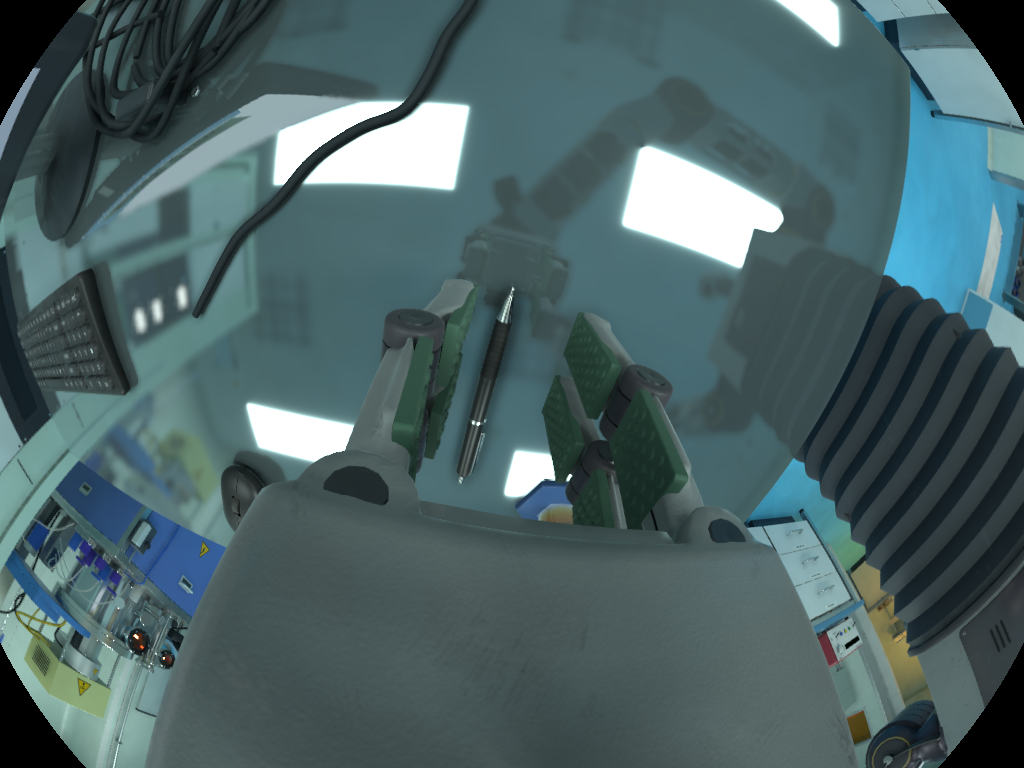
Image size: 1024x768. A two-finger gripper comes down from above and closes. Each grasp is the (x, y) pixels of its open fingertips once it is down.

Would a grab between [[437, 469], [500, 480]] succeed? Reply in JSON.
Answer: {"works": false, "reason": "off_balance"}

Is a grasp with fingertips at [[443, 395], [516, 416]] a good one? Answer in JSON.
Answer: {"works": true}

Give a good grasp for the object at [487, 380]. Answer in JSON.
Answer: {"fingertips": [[454, 394], [508, 405]]}

